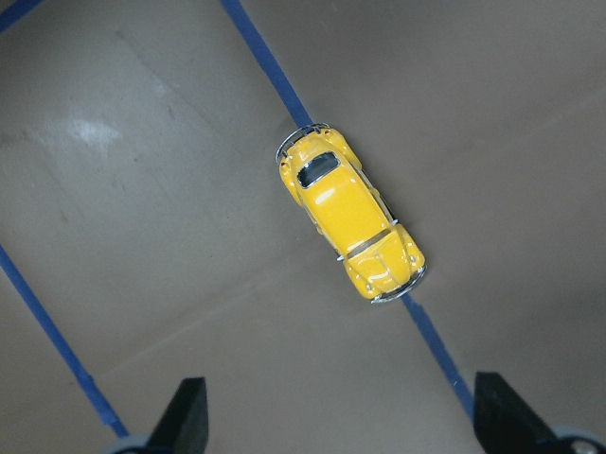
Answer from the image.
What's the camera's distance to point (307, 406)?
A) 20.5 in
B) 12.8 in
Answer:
B
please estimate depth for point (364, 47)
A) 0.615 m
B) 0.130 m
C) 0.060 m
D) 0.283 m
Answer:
D
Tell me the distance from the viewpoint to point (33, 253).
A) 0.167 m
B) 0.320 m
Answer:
B
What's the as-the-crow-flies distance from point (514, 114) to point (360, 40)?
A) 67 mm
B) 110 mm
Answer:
B
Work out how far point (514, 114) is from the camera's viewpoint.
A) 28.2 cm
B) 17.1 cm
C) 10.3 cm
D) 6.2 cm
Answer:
A
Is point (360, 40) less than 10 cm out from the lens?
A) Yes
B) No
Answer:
B
